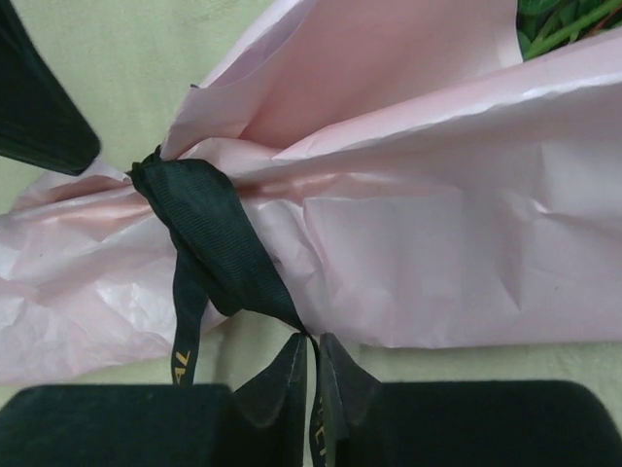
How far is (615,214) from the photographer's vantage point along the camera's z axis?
0.116 meters

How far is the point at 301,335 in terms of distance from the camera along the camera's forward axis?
140 mm

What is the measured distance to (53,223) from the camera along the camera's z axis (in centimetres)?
17.1

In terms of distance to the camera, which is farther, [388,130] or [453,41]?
[453,41]

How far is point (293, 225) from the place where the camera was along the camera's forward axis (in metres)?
0.150

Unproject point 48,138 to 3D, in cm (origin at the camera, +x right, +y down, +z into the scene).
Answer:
(-6.4, -2.3, 10.3)

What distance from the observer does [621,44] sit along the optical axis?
90 mm

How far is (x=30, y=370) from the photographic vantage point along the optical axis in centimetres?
20.6

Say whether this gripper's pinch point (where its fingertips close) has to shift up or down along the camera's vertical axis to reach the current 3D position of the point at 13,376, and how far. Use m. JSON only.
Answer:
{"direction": "down", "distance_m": 0.031}

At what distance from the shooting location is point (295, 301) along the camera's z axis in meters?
0.159

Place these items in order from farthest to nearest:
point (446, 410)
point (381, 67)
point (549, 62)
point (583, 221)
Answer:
point (381, 67), point (583, 221), point (549, 62), point (446, 410)

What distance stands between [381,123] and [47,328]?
0.185 meters

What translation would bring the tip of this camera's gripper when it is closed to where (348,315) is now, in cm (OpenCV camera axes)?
(1.4, -0.6, 1.9)

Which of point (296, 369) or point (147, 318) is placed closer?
point (296, 369)

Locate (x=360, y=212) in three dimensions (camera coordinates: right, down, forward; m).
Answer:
(0.017, -0.007, 0.148)

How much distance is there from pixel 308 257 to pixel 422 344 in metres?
0.060

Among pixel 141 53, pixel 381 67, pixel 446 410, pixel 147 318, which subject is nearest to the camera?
pixel 446 410

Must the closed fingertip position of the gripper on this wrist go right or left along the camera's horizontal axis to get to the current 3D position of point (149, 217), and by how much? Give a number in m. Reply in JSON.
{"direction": "left", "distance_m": 0.061}

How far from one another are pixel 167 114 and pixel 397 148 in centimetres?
15.7

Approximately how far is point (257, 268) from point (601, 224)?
0.344 feet

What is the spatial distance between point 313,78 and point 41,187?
11.9 cm

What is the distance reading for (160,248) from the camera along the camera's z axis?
0.169m

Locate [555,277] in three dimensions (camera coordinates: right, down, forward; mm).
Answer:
(81, 15, 138)

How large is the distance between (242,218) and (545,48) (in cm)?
13.4

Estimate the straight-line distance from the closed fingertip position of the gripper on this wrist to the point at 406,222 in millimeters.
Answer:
53

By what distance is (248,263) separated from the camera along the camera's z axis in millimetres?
138
